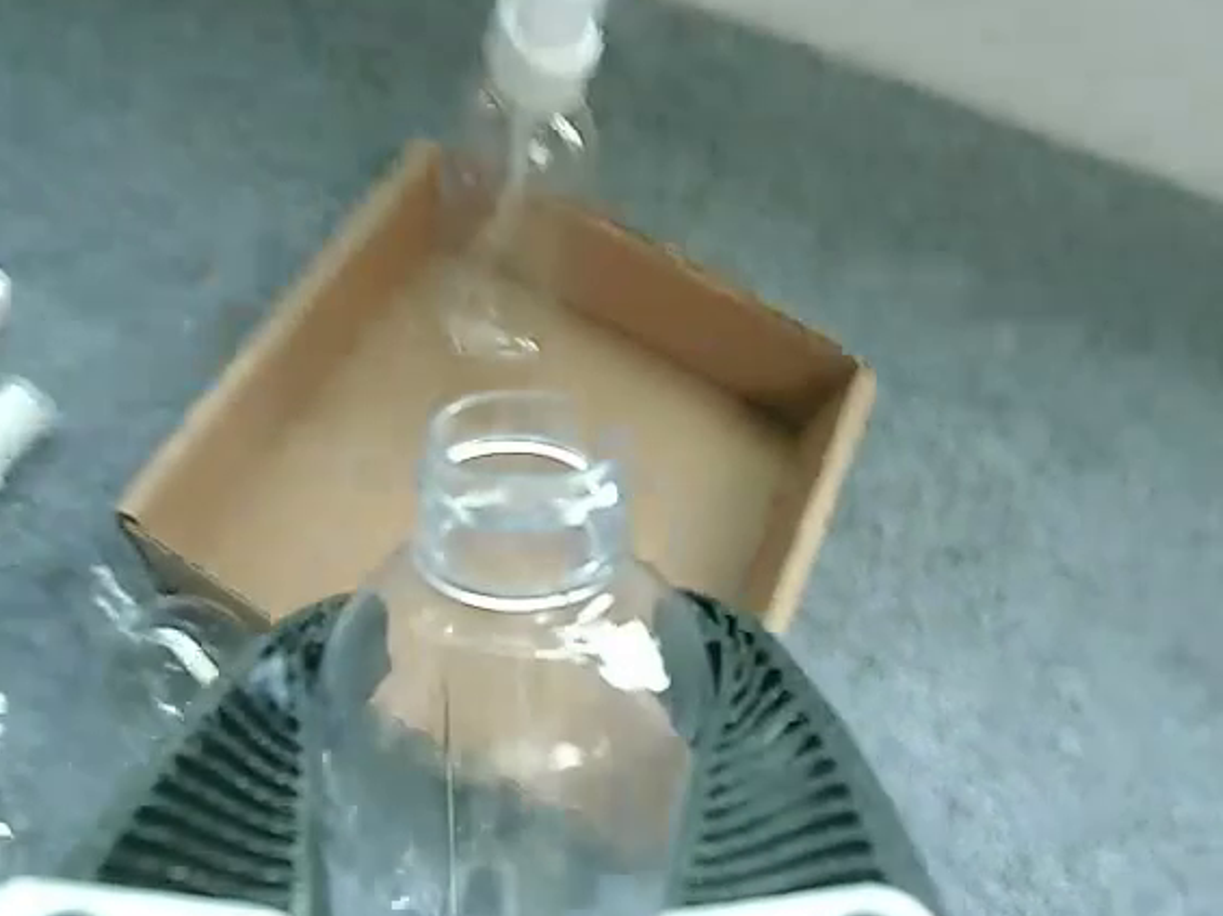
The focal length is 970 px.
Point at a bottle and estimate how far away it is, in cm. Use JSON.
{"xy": [518, 163], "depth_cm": 24.3}
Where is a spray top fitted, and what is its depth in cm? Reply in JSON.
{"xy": [546, 33], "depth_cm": 20.4}
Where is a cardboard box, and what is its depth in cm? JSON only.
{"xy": [278, 494], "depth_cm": 28.1}
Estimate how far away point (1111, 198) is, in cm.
39.9
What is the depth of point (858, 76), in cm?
40.6
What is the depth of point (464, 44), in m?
0.38
